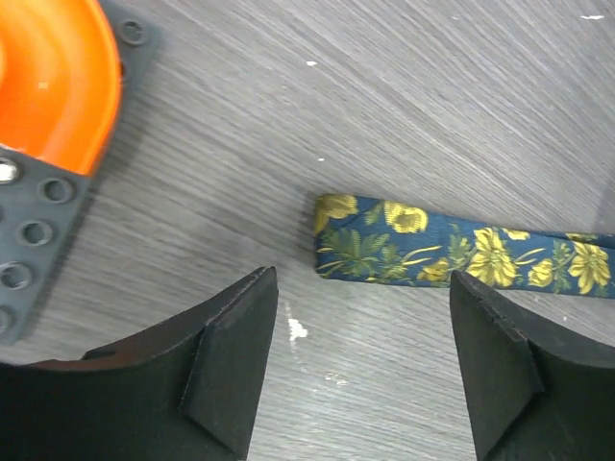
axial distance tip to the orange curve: 3.5 cm.
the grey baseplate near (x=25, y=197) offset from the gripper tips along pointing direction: 1.7 cm.
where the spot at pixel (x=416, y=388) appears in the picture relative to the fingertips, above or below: Below.
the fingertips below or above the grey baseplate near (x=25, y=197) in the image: Below.
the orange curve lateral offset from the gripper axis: Left by 10.1 cm.
